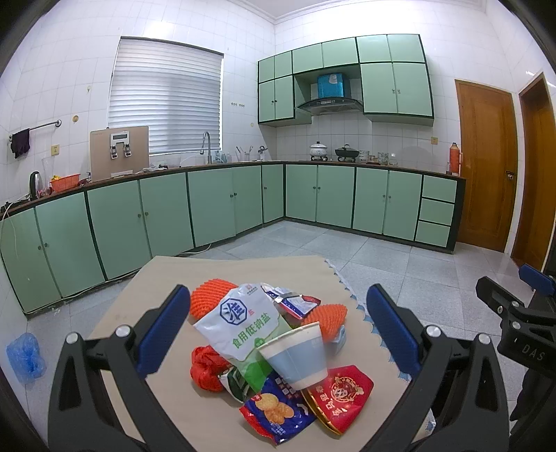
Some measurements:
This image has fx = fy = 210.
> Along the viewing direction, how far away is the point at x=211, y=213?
1920 millimeters.
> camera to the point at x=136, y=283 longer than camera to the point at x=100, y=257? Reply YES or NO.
NO.
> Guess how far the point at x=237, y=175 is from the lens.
2084 millimeters.
